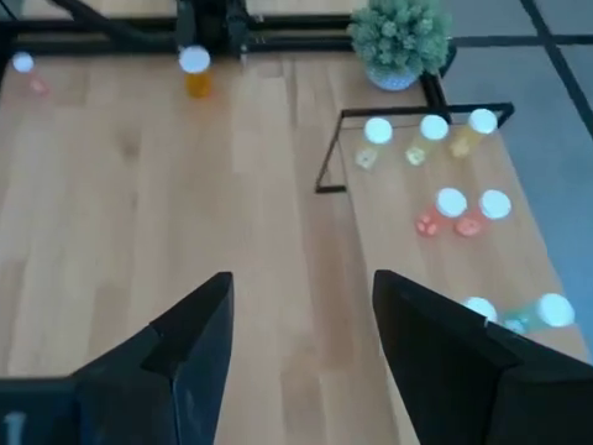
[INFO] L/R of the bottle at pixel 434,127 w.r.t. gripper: Right
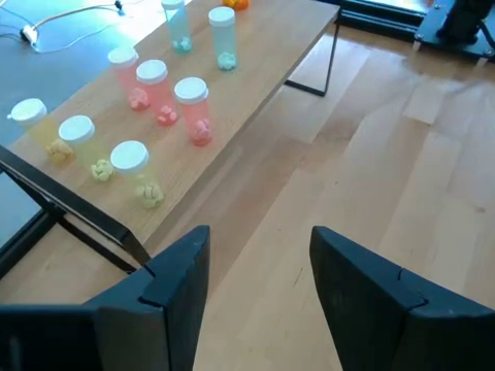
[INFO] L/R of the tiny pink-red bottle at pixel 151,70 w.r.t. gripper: Left
